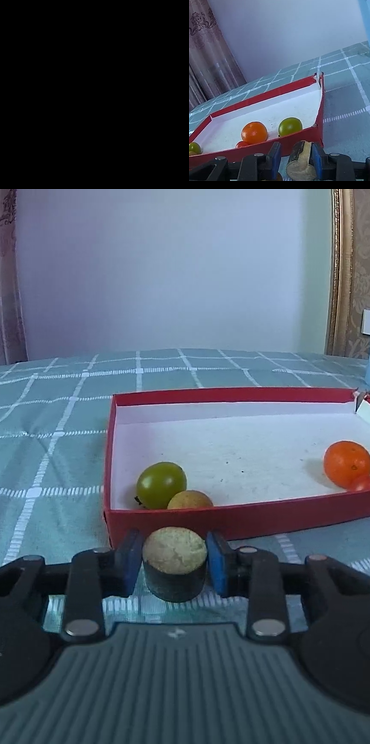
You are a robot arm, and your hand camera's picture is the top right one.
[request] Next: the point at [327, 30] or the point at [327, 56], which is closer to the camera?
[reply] The point at [327, 56].
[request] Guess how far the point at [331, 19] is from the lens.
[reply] 40.1 inches.
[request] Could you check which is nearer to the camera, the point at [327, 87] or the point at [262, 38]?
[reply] The point at [327, 87].
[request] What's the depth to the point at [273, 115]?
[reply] 13.9 inches.
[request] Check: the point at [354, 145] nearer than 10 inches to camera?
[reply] Yes.
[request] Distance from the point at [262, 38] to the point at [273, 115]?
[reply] 42.4 inches.
